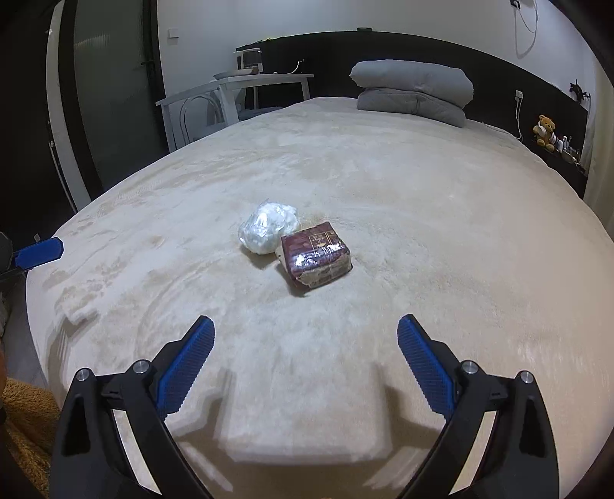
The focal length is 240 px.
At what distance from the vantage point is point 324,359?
0.150 metres

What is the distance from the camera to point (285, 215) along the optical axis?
0.769ft

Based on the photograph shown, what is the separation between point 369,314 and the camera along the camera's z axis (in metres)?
0.176

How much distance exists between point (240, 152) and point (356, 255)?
1.335 feet

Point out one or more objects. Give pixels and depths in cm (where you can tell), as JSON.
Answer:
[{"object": "wad", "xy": [268, 227], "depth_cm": 22.2}, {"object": "teddy bear", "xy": [544, 129]}, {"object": "folded grey duvet", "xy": [413, 86], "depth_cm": 89.6}, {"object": "white desk", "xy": [228, 100], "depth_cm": 87.7}, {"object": "packet", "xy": [316, 258], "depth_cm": 20.2}]

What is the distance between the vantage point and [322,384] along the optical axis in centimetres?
13.5

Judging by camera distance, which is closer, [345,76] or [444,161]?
[444,161]

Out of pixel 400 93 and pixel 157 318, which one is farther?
pixel 400 93

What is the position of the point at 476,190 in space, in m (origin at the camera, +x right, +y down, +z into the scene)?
(0.299, -0.111, 0.319)

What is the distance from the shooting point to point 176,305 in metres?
0.191

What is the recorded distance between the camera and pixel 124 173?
3.420ft

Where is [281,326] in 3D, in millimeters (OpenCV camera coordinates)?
(-17, 55, 176)

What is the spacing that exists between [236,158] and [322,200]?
0.271 m

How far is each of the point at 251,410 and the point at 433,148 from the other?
0.640 m

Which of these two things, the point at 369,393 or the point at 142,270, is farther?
the point at 142,270

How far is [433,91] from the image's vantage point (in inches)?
34.03

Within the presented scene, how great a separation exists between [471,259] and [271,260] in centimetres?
21.2

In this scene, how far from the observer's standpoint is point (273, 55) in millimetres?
1399
